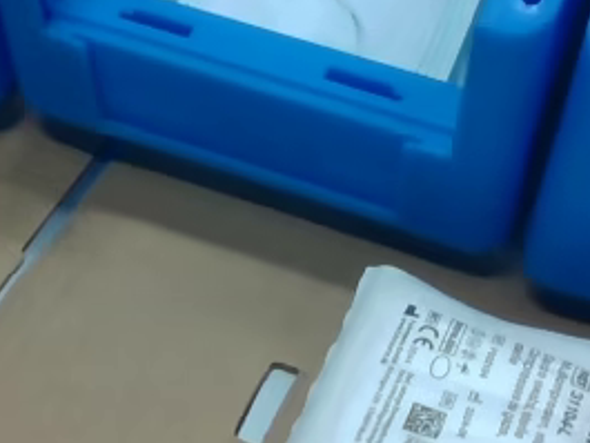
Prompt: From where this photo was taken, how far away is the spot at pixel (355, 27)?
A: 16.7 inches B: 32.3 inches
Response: A

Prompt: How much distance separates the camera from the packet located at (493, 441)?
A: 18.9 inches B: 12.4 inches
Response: B

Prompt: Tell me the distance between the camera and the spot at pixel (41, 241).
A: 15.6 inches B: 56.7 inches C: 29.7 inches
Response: A

